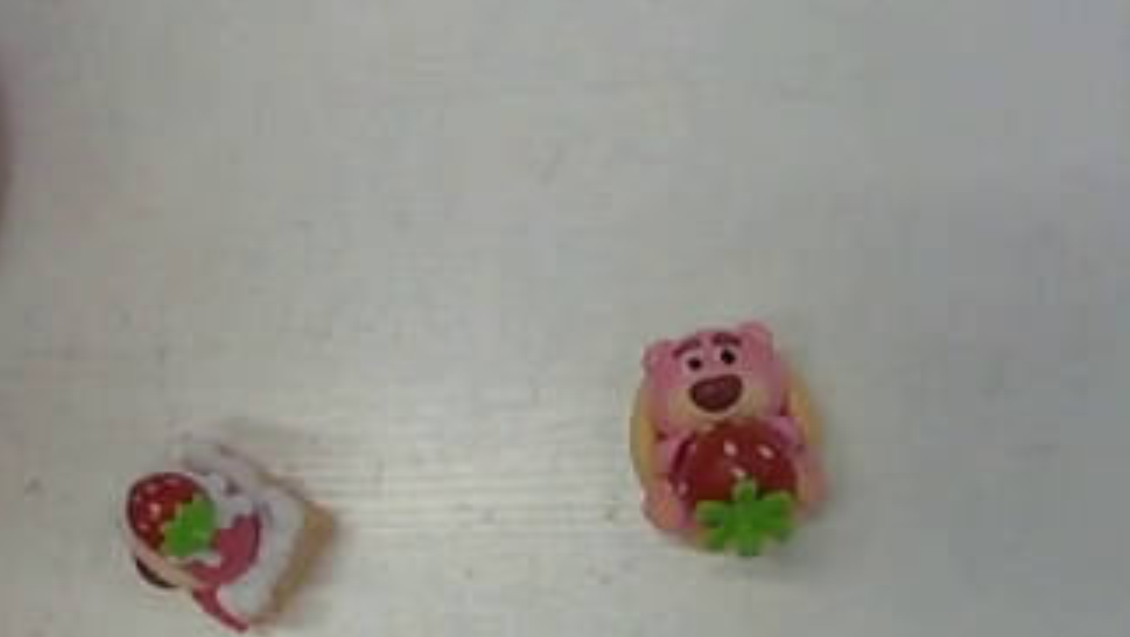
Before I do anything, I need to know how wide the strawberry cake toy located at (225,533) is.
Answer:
I'd say 4.0 cm.
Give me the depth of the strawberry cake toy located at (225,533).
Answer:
36.6 cm from the camera.
